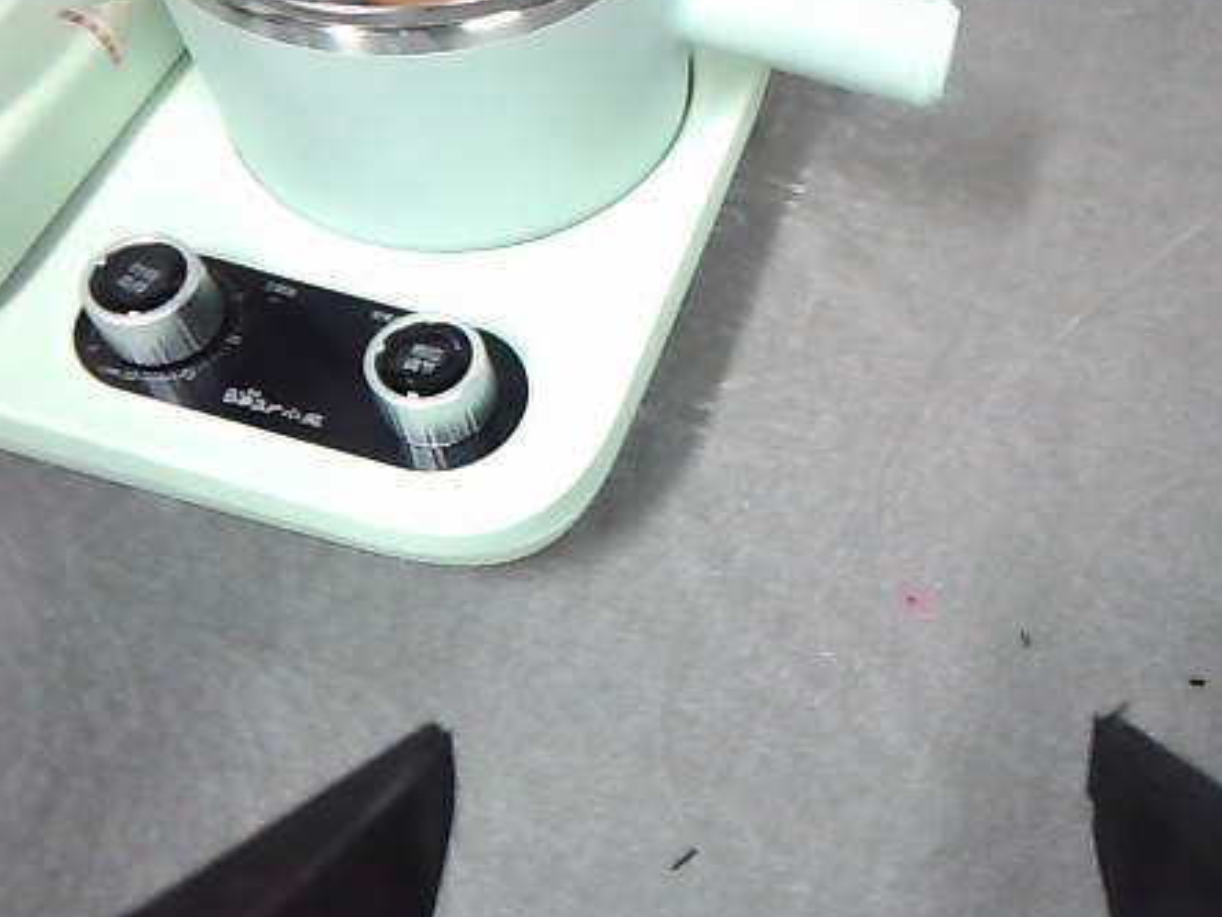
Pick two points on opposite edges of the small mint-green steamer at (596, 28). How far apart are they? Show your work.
Real size ≈ 21.4 cm
Edge pixels: (180, 28), (956, 28)
Size in pixels = 956 - 180 = 776 px
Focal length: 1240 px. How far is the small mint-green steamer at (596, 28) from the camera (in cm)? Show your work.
Depth = focal length * real size / size in pixels = 1240 * 21.4 / 776 = 34.2 cm
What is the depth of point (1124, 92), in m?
0.514
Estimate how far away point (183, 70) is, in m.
0.419
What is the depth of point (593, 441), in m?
0.354
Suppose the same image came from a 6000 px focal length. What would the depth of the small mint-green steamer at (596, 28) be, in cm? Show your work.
Depth = focal length * real size / size in pixels = 6000 * 21.4 / 776 = 165.5 cm
